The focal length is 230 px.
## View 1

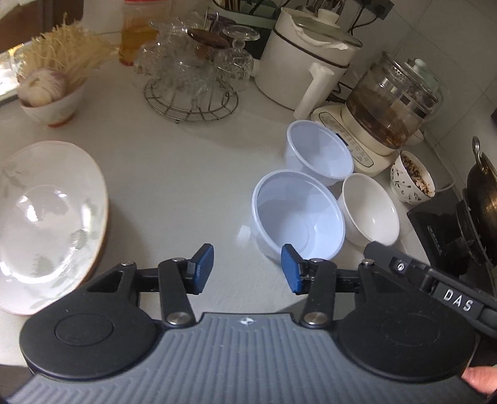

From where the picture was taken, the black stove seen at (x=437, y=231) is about 403 millimeters away.
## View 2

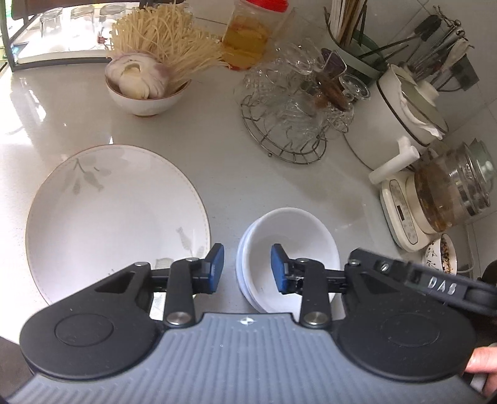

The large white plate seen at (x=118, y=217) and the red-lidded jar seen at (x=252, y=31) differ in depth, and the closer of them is the large white plate.
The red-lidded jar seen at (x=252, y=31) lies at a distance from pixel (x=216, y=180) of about 285 millimeters.
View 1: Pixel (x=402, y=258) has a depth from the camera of 146 millimeters.
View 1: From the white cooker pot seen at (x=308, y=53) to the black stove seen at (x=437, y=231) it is 473 millimeters.
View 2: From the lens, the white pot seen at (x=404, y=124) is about 331 millimeters away.
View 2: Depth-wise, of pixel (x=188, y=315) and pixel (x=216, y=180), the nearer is pixel (x=188, y=315).
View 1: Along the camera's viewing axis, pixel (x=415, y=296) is 60 millimeters out.
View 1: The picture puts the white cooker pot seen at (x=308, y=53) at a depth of 338 millimeters.
